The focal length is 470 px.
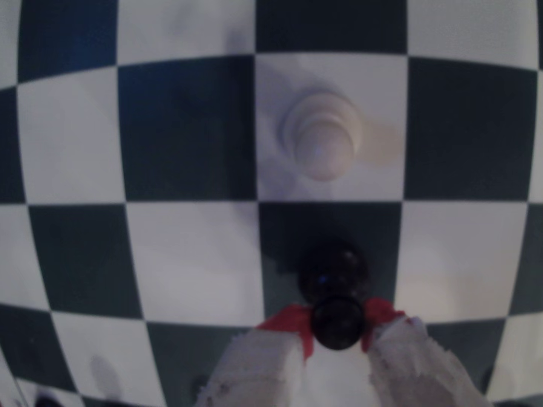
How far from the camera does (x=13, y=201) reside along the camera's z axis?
0.126 meters

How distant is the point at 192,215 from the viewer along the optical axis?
0.402 ft

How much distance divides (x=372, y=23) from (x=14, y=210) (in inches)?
4.71

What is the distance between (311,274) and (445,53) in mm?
67

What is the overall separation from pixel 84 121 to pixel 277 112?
0.054 metres

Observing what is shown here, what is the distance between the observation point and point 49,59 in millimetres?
111

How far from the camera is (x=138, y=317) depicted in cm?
13.4

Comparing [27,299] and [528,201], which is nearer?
[528,201]

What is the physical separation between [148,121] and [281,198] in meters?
0.040

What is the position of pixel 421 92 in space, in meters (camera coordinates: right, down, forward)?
(0.037, -0.028, 0.109)

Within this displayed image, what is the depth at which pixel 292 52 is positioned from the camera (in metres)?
0.108

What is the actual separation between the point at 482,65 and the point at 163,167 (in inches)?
3.43

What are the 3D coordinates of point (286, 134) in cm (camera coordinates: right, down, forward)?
(0.3, -1.6, 10.9)

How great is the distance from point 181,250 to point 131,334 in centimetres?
3.6

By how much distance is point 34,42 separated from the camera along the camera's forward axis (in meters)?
0.110

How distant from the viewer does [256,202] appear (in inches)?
4.73

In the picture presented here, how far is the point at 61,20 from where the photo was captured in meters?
0.108

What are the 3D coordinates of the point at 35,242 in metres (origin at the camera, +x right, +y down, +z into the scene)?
(-0.077, 0.012, 0.129)

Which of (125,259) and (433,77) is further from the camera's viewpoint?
(125,259)

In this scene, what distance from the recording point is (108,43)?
10.9cm

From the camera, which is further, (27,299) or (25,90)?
(27,299)
